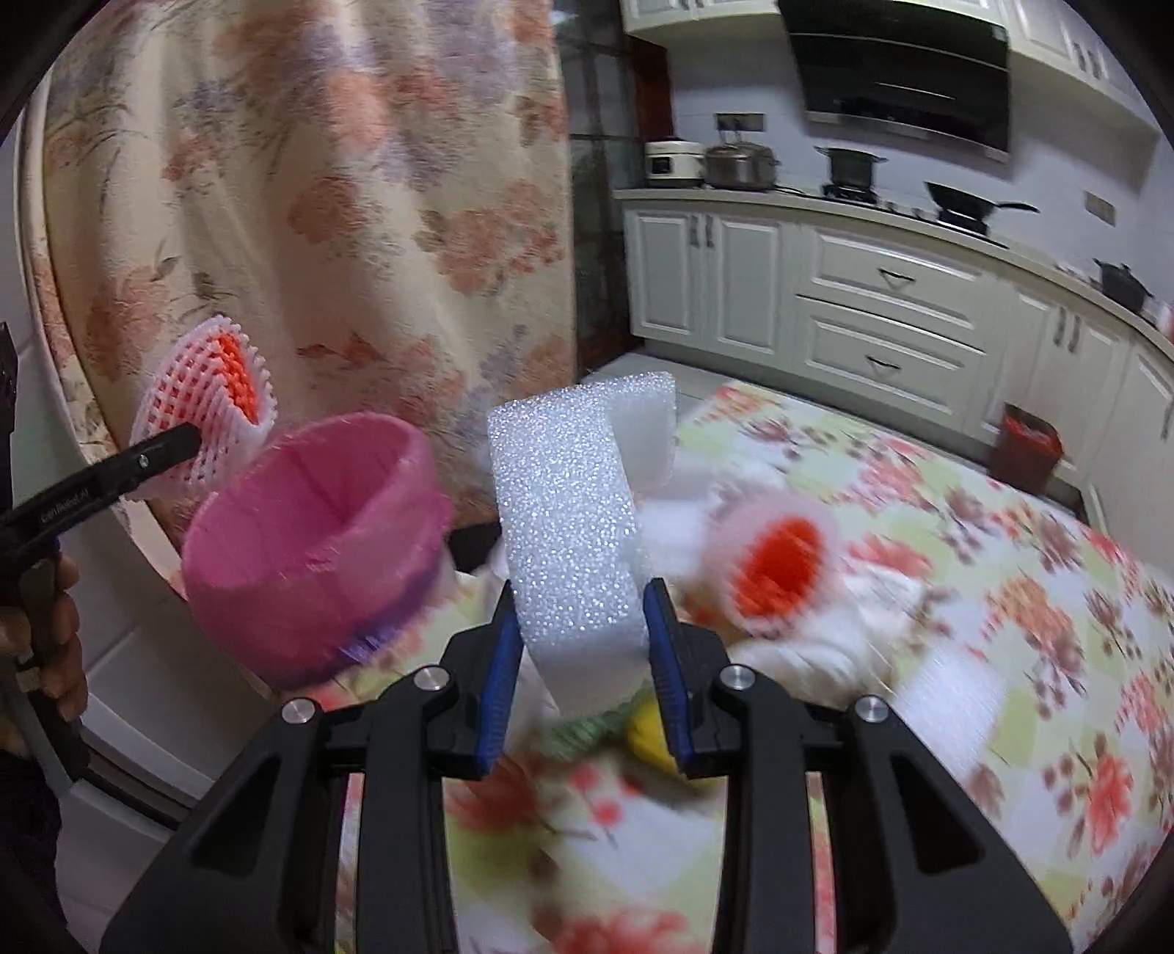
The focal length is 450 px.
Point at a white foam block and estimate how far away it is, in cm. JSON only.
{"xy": [577, 558], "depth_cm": 10.8}
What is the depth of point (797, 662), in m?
0.186
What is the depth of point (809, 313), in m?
1.430
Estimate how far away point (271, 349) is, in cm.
36.7
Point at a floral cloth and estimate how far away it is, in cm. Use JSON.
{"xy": [593, 856], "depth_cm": 16.8}
